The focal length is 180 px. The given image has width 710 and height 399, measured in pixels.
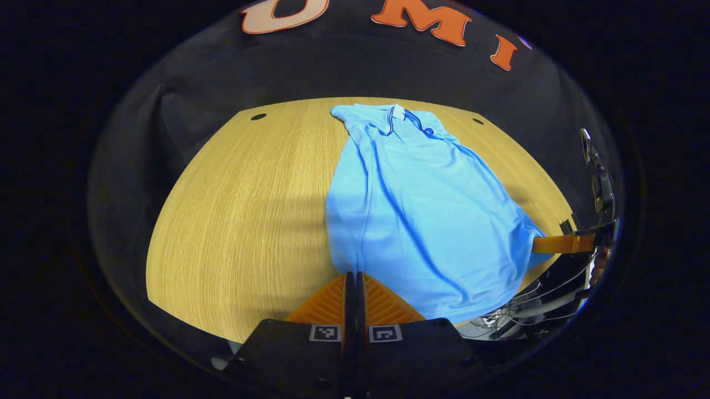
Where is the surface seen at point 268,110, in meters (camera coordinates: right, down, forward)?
(-0.315, -0.386, 0.506)

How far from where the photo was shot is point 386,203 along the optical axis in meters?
0.250

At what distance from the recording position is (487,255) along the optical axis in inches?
7.68

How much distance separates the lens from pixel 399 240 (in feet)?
0.703

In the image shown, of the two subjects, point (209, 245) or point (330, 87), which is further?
point (330, 87)

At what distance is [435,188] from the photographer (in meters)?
0.271

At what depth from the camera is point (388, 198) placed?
256 millimetres

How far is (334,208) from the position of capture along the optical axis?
0.244 m

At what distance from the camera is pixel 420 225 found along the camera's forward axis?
22.5 centimetres

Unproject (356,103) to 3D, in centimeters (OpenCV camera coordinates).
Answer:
(0.6, -39.6, 52.5)

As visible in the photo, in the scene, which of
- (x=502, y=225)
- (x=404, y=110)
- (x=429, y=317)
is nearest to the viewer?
(x=429, y=317)

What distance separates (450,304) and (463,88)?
855mm

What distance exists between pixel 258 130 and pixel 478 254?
22.91 inches

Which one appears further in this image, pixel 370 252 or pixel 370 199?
pixel 370 199

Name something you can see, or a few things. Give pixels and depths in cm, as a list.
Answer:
- wooden table (244,210): 23.8 cm

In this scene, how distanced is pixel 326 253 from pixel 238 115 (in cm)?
70.1

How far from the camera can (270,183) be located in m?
0.275

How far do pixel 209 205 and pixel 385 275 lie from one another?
315mm
